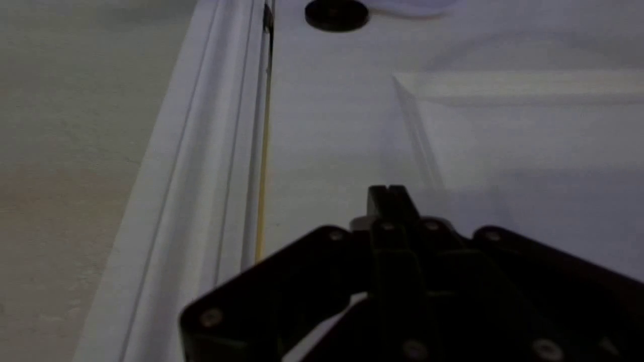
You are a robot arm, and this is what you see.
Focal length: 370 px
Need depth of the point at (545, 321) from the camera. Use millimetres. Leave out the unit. 76
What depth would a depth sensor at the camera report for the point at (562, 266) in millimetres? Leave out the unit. 105
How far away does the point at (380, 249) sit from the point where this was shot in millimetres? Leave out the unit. 110
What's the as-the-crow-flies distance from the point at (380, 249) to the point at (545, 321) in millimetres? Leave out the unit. 45
